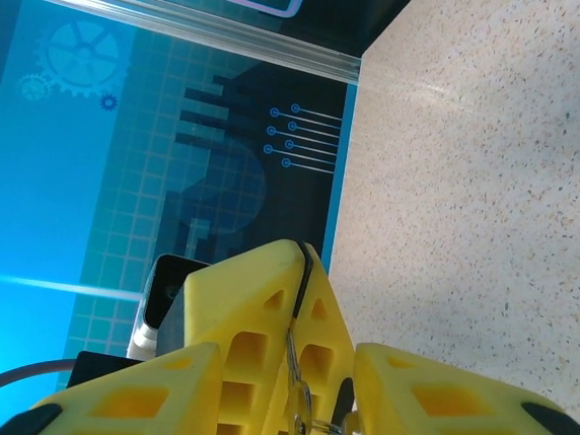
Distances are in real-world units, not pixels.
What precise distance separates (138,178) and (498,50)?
1.872 feet

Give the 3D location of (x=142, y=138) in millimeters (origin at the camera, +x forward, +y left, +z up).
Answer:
(699, 263, 141)

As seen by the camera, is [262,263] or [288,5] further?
[288,5]

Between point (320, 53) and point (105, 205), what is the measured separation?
1.596ft

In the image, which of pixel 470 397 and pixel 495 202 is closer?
pixel 470 397

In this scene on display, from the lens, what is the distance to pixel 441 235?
0.39 metres

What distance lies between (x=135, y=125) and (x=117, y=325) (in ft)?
1.15

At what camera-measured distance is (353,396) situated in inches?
4.44

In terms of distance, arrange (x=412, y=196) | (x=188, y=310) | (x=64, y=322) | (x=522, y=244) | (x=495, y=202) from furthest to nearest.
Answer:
(x=64, y=322)
(x=412, y=196)
(x=495, y=202)
(x=522, y=244)
(x=188, y=310)

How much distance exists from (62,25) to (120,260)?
1.385ft

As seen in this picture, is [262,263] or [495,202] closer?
[262,263]

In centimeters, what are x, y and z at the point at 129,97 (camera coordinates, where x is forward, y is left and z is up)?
(69.8, 28.7, 21.4)

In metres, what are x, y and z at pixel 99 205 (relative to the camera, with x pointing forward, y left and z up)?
(0.672, 0.327, 0.021)

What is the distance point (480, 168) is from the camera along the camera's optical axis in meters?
0.35

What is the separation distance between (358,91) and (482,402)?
0.70 metres

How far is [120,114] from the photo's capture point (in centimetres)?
69.2

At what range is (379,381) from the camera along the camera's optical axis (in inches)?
2.84

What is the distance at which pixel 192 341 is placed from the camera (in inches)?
3.75

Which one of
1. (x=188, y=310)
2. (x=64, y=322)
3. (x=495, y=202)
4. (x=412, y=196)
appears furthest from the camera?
(x=64, y=322)

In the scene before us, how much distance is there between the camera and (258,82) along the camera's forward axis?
759mm

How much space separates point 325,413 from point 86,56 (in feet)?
2.50

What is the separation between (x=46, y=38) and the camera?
2.192 feet

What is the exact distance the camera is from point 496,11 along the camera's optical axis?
0.38 meters
